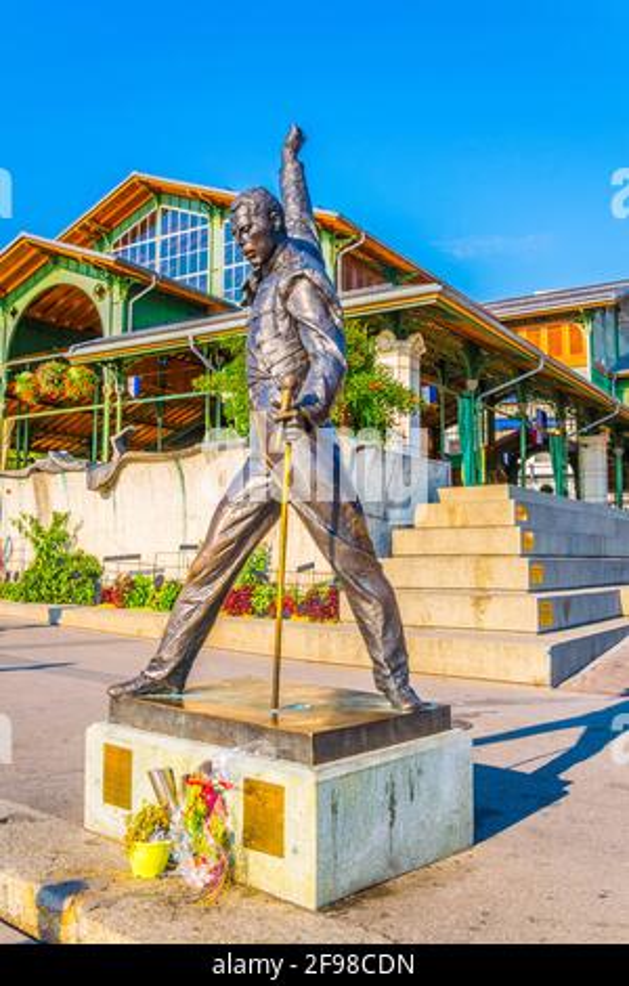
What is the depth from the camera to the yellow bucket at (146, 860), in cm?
319.5
